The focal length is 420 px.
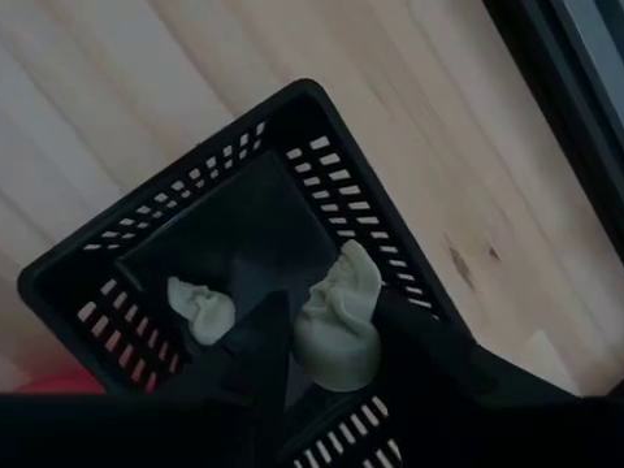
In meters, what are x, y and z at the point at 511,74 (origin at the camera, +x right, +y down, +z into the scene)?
(0.100, -0.080, 0.221)

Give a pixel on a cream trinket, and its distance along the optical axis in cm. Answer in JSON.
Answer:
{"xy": [338, 323], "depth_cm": 9.6}

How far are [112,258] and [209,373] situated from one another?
12.0 centimetres

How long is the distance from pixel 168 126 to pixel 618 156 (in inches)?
8.78

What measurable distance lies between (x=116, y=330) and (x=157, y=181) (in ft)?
0.194

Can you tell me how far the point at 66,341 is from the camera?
0.125 metres

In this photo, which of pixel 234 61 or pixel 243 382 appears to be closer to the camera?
pixel 243 382

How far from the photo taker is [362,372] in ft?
0.312

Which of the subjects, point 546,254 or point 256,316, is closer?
point 256,316

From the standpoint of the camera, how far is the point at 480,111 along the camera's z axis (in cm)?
21.9

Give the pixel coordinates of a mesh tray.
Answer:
(193, 222)

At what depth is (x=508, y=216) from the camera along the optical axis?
231 mm

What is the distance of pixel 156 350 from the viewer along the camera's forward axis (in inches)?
6.39

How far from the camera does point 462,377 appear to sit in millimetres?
65

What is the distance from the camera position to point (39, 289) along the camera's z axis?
11.9 centimetres

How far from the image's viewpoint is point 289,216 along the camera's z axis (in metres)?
0.193

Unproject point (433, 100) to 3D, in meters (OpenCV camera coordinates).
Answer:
(0.058, -0.064, 0.210)

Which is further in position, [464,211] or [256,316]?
[464,211]

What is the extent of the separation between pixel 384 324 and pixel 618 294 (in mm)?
233
